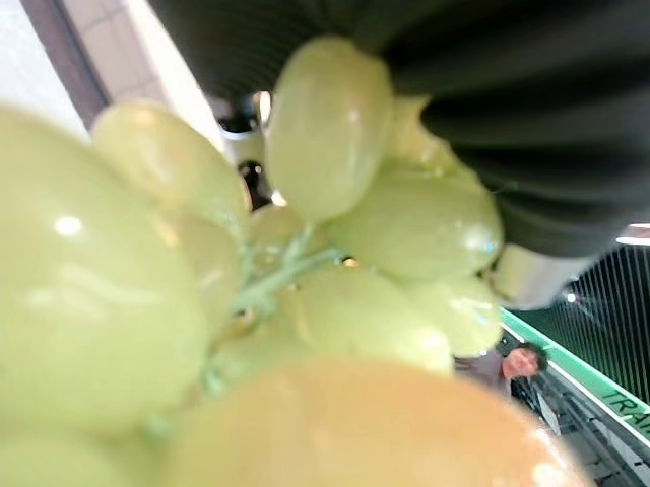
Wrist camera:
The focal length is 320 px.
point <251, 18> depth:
6.0 centimeters
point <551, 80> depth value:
4.8 centimeters
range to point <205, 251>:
6.6 centimeters
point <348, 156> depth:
6.6 centimeters
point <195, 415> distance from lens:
6.3 centimeters
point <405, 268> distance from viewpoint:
7.5 centimeters
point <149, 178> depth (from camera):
6.3 centimeters
